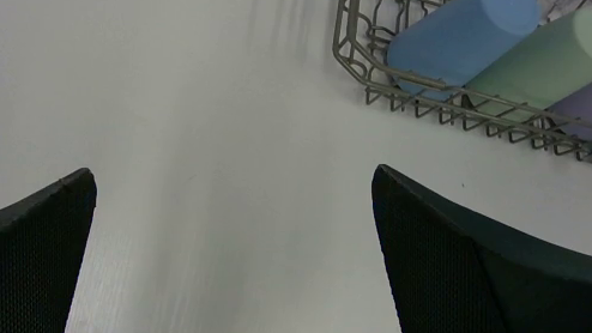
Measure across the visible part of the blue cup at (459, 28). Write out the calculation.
Real size ≈ 7.0 cm
Edge pixels: (445, 5), (485, 68)
Apparent size = √((485 − 445)² + (68 − 5)²) = 75 px
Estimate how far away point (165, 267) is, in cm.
41.8
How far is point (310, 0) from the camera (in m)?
0.533
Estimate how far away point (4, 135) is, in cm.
42.9
